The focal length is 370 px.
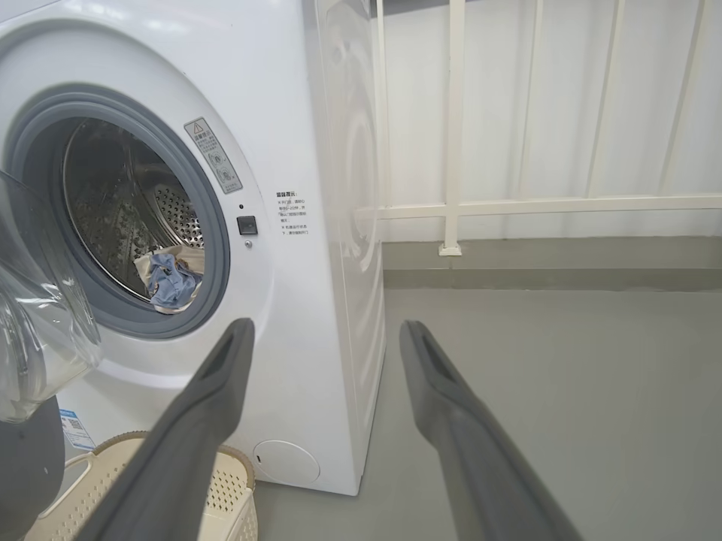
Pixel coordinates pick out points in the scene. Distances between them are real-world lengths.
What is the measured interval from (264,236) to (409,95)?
1.05 m

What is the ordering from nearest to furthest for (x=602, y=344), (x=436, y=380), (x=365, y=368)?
1. (x=436, y=380)
2. (x=365, y=368)
3. (x=602, y=344)

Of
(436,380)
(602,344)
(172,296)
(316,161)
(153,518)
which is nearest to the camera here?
(153,518)

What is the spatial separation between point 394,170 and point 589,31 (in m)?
0.66

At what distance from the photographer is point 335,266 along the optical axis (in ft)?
1.38

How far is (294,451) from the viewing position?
0.54m

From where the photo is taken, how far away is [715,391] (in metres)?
0.78

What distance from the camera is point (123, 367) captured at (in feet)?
1.79

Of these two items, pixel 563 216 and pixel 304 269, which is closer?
pixel 304 269

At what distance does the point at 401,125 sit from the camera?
1.32m

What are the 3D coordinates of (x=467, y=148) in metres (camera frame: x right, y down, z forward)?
(0.344, -0.405, 1.311)

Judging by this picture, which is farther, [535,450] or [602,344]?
[602,344]

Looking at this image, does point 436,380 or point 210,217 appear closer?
point 436,380

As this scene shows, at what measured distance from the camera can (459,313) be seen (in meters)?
1.12

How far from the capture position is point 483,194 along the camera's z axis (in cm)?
135.5

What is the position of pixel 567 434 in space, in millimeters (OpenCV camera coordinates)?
(377, 302, 699)

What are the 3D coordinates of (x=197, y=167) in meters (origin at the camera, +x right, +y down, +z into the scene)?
(-0.185, -0.117, 0.404)

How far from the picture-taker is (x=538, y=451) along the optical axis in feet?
2.17

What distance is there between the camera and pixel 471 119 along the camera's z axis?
127.9 centimetres

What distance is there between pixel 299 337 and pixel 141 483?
0.40 meters

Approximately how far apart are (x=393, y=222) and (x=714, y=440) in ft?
3.43

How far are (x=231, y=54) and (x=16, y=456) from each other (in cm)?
37.4

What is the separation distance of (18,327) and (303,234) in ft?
0.87
